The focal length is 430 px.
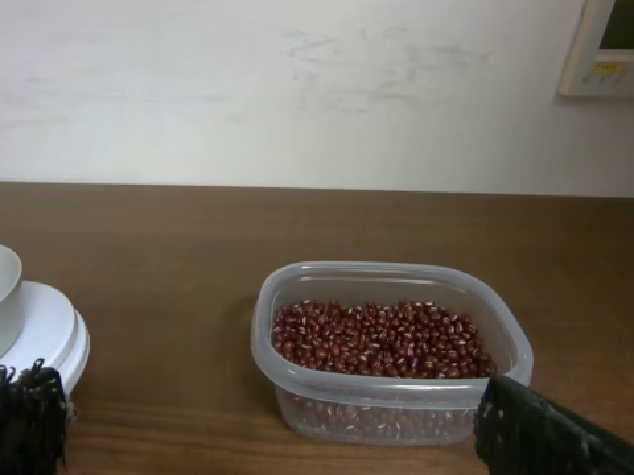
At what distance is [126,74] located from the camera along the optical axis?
1.768ft

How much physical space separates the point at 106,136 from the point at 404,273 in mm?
472

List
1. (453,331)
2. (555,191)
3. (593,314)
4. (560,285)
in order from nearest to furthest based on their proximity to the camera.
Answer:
1. (453,331)
2. (593,314)
3. (560,285)
4. (555,191)

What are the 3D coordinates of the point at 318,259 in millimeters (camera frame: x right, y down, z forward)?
(1, 23, 463)

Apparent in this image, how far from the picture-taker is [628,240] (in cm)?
53.9

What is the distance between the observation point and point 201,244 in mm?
473

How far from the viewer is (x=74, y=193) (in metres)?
0.574

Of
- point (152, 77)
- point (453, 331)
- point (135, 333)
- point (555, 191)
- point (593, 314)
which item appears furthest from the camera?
point (555, 191)

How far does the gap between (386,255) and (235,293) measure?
173 mm

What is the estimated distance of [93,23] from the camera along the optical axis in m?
0.508

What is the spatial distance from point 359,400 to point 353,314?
0.095 metres

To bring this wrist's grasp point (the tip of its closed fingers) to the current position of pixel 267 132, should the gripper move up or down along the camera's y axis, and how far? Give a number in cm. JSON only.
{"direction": "up", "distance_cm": 17.9}

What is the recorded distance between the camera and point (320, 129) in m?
0.588

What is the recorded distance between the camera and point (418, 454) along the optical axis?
0.272 m

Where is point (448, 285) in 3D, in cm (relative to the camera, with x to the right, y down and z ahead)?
(9.4, 3.5, 31.8)

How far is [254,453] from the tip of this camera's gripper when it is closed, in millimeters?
198

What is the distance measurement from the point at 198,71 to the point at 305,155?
0.180m

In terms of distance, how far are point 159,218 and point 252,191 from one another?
14.3 centimetres

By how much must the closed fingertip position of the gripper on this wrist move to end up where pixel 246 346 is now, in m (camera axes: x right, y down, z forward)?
(-0.048, 0.053, 0.248)

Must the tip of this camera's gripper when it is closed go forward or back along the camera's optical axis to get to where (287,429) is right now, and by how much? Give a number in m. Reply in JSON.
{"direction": "forward", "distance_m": 0.185}

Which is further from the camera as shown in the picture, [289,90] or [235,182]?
[235,182]

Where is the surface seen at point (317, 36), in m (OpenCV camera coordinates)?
(0.000, -0.249, 0.531)

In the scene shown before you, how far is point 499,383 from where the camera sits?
9.1 centimetres

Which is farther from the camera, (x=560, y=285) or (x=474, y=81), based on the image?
(x=474, y=81)

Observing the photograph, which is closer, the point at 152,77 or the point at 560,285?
the point at 560,285

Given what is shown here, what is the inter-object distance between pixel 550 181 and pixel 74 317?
0.625 m

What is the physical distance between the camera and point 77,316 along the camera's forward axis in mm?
313
